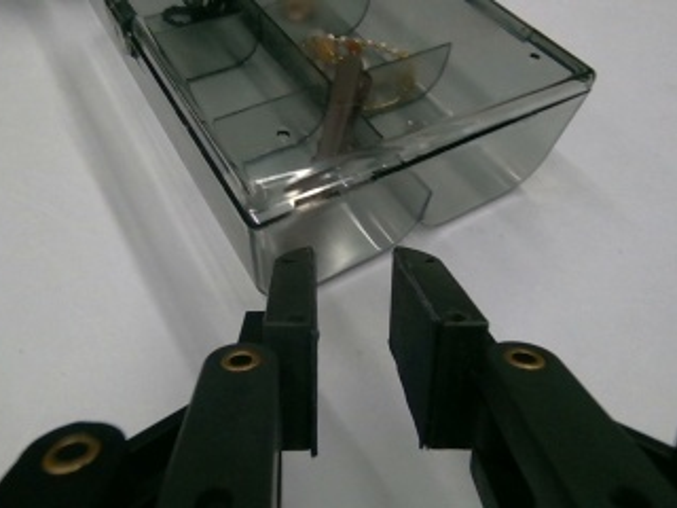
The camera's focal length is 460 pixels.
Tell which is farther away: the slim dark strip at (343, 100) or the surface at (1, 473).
the slim dark strip at (343, 100)
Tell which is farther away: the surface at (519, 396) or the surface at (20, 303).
the surface at (20, 303)
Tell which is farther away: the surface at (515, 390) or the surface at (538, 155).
the surface at (538, 155)
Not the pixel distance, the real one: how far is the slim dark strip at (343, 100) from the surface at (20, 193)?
about 0.123 meters
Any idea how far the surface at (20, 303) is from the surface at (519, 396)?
about 0.145 meters
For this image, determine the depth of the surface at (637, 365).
about 0.150 meters
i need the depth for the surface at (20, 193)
about 0.162 meters
